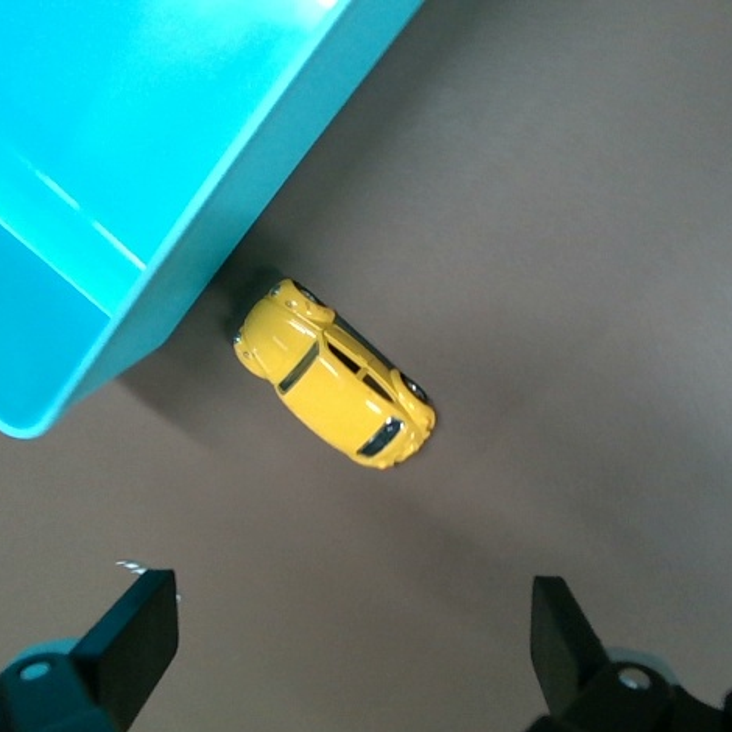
[request] Which direction, left or right, would you tug the turquoise bin at (87, 151) to get it nearer the middle of the image?
[reply] right
[request] Does the turquoise bin at (87, 151) appear somewhere other than left of the photo's centre?
[reply] no
